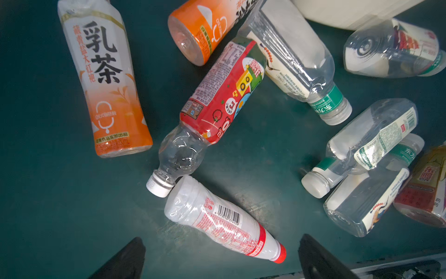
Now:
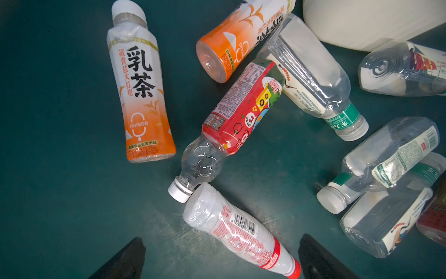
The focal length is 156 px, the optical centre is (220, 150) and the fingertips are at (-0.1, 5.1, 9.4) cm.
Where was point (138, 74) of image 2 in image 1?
[100, 55]
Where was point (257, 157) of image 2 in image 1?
[242, 145]
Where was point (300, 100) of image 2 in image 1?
[284, 84]
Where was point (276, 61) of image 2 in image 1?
[257, 40]
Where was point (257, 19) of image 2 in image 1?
out of view
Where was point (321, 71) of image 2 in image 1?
[305, 52]
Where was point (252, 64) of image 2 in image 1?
[231, 43]
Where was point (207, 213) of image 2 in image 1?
[188, 207]
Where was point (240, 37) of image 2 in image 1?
[216, 11]
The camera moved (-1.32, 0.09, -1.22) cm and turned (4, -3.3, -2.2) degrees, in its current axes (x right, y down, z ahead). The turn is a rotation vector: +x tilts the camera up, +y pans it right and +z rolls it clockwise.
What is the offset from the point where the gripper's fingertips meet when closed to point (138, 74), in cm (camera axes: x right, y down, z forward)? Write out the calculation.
In image 1: (100, 55)
Lens distortion: small
Corrected for the turn = (100, 55) rotated by (-4, 3.3, 2.2) degrees = (121, 69)
Parallax in x = 121 - 138 = -17 px
Pixels from centre = 121 - 220 = -99 px
Depth = (focal length * move right - pixels from centre * move ahead) / parallax = (156 * (-1.32) - (-99) * (-1.22)) / (-17) = (-205.92 - 120.78) / (-17) = -326.7 / (-17) = 19.2 cm
Right of the camera ≈ -10.0 cm
Down from the camera ≈ -8.8 cm
From the fingertips = (right, down, depth) - fingertips = (-10.0, -8.8, 19.2) - (-0.1, 5.1, 9.4) = (-9.9, -13.9, 9.8) cm
If I closed now, would that point be between the fingertips? no
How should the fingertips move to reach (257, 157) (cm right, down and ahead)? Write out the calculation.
In image 1: (242, 145)
Lens distortion: small
Corrected for the turn = (242, 145) rotated by (-4, 3.3, 2.2) degrees = (251, 157)
Parallax in x = 251 - 257 = -6 px, too small to triangulate
Depth by eye ≈ 26.4 cm
Right of the camera ≈ 6.4 cm
Down from the camera ≈ 1.0 cm
From the fingertips = (right, down, depth) - fingertips = (6.4, 1.0, 26.4) - (-0.1, 5.1, 9.4) = (6.5, -4.1, 17.0) cm
If I closed now, would that point be between the fingertips? no
